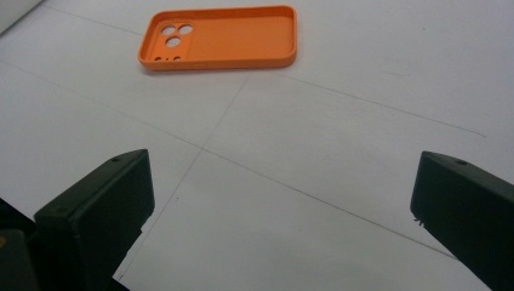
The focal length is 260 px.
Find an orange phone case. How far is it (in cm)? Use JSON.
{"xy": [229, 38], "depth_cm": 26.8}
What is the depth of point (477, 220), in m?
0.069
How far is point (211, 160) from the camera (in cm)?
21.0
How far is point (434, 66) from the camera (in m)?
0.222
